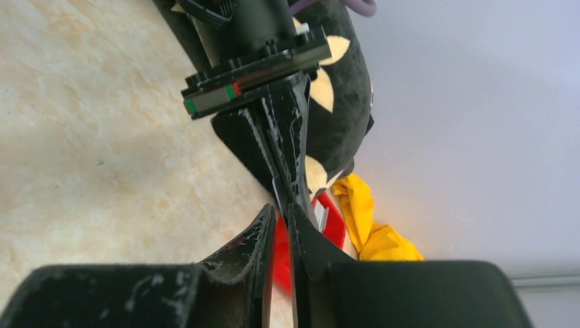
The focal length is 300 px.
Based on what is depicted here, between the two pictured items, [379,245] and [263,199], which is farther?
[379,245]

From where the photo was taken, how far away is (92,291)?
0.103 ft

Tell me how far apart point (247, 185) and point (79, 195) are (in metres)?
0.252

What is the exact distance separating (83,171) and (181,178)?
0.387 feet

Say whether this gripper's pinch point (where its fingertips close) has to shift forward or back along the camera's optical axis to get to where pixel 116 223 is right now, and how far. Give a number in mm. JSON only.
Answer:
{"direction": "forward", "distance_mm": 164}

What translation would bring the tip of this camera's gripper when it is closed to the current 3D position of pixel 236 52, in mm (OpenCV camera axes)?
(-26, -83, 14)

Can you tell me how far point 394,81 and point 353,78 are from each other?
0.793 feet

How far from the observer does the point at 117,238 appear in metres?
0.310

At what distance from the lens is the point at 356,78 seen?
50.8 cm

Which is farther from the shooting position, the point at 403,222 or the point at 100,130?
the point at 403,222

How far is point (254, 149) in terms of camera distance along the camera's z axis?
160mm

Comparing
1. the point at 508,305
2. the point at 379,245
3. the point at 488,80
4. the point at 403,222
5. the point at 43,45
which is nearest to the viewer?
the point at 508,305

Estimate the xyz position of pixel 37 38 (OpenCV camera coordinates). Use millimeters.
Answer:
(-259, -131, 300)

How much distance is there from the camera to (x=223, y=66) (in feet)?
0.502

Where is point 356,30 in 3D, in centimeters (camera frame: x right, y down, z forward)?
(15.3, -31.5, 68.3)

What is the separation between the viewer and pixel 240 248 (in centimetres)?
8.7

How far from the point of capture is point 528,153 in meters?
0.635

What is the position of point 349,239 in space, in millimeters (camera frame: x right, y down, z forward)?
(152, 190, 762)

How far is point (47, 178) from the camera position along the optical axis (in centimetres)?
27.4

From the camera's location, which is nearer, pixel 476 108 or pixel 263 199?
pixel 263 199

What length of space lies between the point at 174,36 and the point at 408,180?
624 mm

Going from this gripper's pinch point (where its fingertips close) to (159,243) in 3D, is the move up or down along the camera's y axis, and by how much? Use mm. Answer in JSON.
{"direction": "down", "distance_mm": 71}

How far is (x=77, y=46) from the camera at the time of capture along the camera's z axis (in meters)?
0.331

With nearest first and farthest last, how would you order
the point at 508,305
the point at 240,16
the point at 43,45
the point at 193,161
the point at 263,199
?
1. the point at 508,305
2. the point at 240,16
3. the point at 43,45
4. the point at 193,161
5. the point at 263,199

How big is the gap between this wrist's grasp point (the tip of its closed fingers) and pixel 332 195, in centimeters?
61.3

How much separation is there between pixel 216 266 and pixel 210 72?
0.113 m

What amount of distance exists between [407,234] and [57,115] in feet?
2.653
